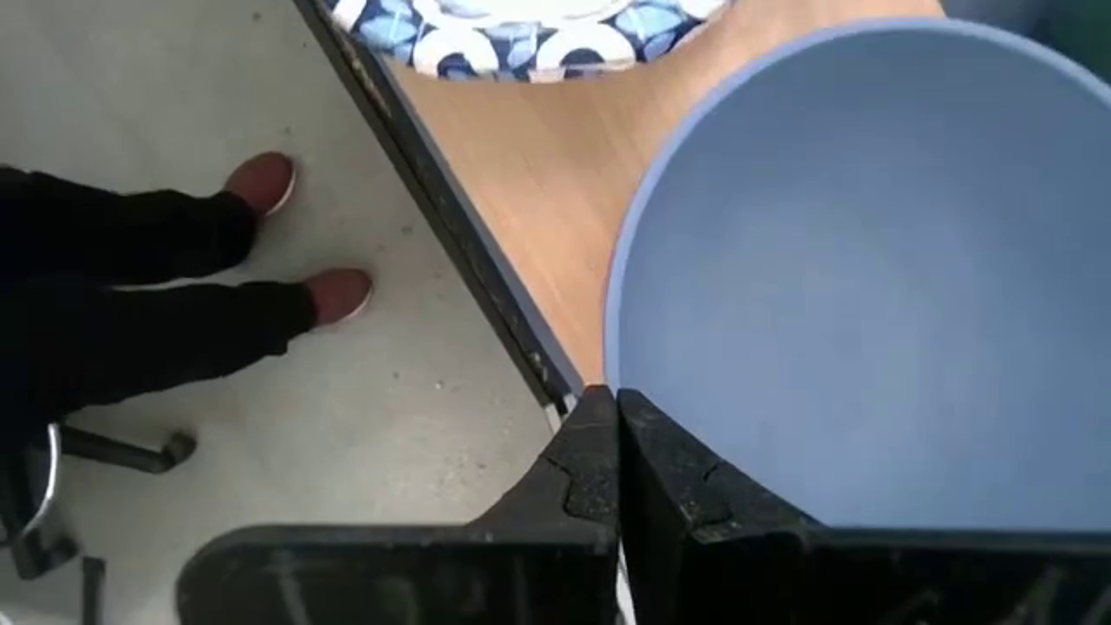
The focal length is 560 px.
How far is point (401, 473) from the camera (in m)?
1.138
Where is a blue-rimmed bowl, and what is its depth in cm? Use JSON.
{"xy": [504, 40], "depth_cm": 15.6}
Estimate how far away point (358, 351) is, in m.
1.107
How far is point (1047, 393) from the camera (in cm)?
15.8
